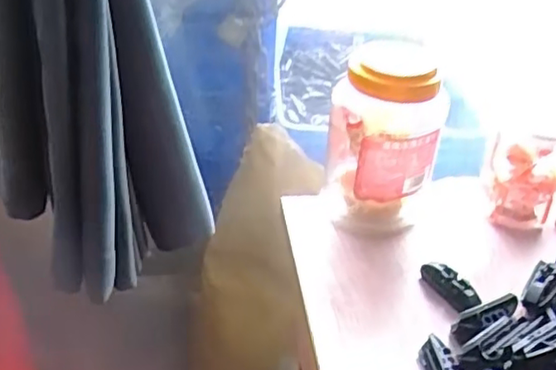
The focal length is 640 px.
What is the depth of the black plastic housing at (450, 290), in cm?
57.6
